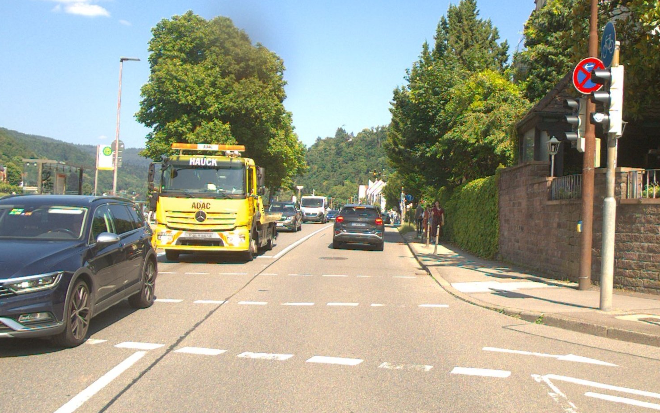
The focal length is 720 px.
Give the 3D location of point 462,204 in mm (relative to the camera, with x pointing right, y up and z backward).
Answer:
(4980, 62, -26717)

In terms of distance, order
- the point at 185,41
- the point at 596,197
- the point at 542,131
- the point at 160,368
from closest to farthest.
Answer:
the point at 160,368, the point at 596,197, the point at 542,131, the point at 185,41

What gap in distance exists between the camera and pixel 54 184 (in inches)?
1144

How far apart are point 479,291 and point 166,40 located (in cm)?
5588

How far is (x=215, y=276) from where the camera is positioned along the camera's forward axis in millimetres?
15082

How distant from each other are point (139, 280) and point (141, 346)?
7.38ft

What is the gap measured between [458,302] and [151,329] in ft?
15.6

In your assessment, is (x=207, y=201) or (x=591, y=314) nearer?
(x=591, y=314)

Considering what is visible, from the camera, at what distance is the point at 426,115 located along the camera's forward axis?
28.8 m

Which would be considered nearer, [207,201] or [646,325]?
[646,325]

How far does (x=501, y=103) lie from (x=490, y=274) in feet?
35.9

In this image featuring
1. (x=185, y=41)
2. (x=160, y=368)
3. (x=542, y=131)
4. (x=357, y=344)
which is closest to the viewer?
(x=160, y=368)

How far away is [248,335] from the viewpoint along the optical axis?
8.29 meters

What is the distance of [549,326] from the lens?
8.53 metres

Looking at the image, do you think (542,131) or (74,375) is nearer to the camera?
(74,375)

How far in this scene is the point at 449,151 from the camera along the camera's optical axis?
91.9 ft

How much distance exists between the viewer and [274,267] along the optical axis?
17.1 m

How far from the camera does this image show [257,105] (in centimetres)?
6154

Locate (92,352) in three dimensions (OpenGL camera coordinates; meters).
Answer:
(-2.41, -1.42, -7.50)

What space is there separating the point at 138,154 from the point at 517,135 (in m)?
49.5

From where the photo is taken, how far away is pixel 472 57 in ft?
101

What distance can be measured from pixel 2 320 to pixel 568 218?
33.7 feet

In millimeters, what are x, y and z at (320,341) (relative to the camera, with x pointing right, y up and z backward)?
(-100, -1406, -7882)
